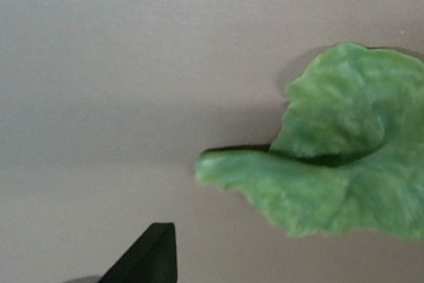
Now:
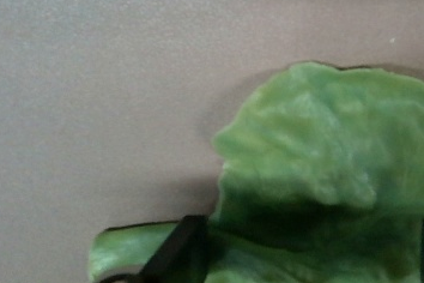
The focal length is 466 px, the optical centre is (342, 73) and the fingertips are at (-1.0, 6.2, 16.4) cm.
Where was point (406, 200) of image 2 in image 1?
[403, 134]
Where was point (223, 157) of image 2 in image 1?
[289, 100]
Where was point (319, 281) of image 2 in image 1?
[344, 186]
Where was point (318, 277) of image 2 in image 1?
[343, 184]
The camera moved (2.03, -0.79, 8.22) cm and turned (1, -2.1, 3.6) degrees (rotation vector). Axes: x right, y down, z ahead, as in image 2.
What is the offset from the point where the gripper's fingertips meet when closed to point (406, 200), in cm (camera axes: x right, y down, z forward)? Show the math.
Same point in image 1: (403, 134)
Lens distortion: small
Corrected for the turn = (403, 134) rotated by (-1, 2.1, -3.6) degrees = (425, 138)
Disparity in y = 138 − 200 = -62 px
Pixels from centre = 138 − 73 = 65 px
Depth = (focal length × move down − pixels from centre × move ahead) / disparity = (466 × (-0.79) − 65 × 8.22) / (-62) = (-368.14 − 534.3) / (-62) = -902.44 / (-62) = 14.6 cm
Right of the camera = (x − centre x) × depth / focal length = (406 − 342) × 14.6 / 466 = 2.0 cm
Down from the camera = (y − centre y) × depth / focal length = (200 − 73) × 14.6 / 466 = 4.0 cm
From the fingertips = (right, down, depth) − fingertips = (2.0, 4.0, 14.6) − (-1.0, 6.2, 16.4) = (3.0, -2.2, -1.8) cm
If I closed now, would that point be between the fingertips? no
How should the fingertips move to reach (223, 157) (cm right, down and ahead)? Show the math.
Same point in image 1: (289, 100)
Lens distortion: small
Corrected for the turn = (289, 100) rotated by (-1, 2.1, -3.6) degrees = (308, 111)
Disparity in x = 308 − 223 = 85 px
Pixels from centre = 308 − 342 = -34 px
Depth = (focal length × move right − pixels from centre × move ahead) / disparity = (466 × 2.03 − (-34) × 8.22) / 85 = (945.98 − (-279.48)) / 85 = 1225.46 / 85 = 14.4 cm
Right of the camera = (x − centre x) × depth / focal length = (223 − 342) × 14.4 / 466 = -3.7 cm
Down from the camera = (y − centre y) × depth / focal length = (157 − 73) × 14.4 / 466 = 2.6 cm
From the fingertips = (right, down, depth) − fingertips = (-3.7, 2.6, 14.4) − (-1.0, 6.2, 16.4) = (-2.7, -3.6, -2.0) cm
If I closed now, would that point be between the fingertips? no
